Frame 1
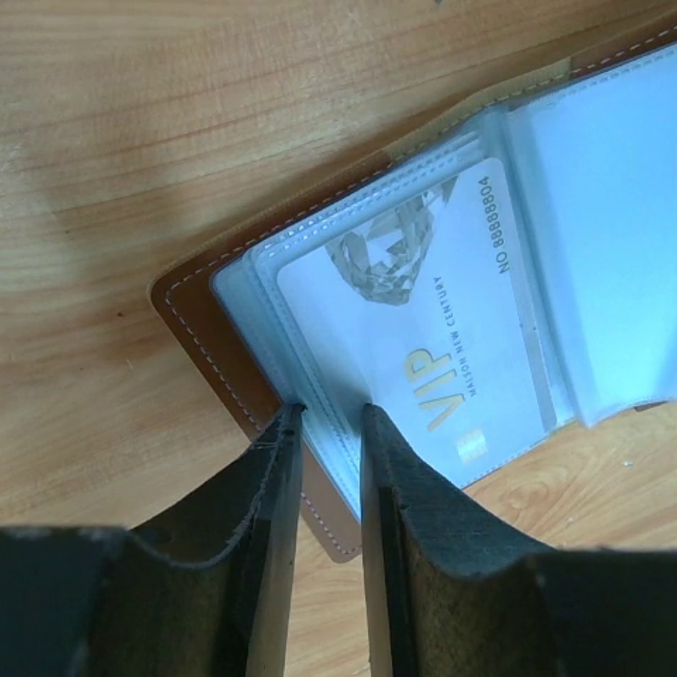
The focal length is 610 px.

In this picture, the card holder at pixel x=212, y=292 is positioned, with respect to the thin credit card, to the left.
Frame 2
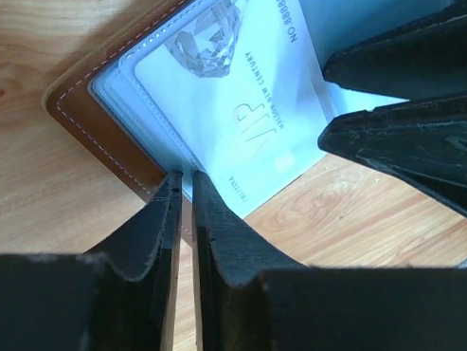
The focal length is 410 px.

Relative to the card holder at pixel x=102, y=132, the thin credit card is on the right in the image.
